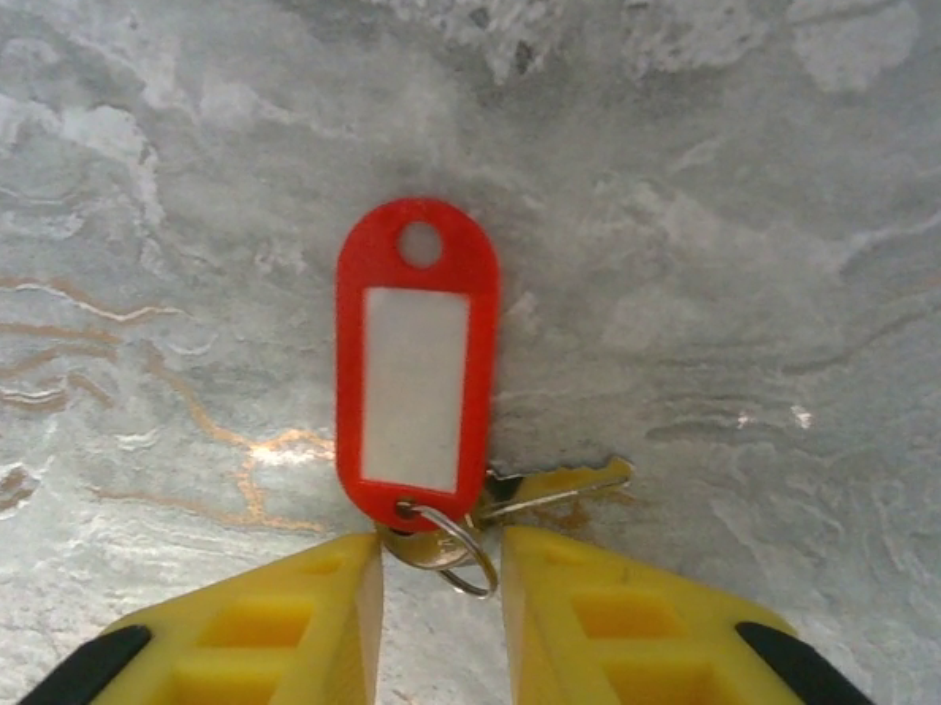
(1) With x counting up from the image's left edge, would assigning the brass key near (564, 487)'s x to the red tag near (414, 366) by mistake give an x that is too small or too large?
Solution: too large
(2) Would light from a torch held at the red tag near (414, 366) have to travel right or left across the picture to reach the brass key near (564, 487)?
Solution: right
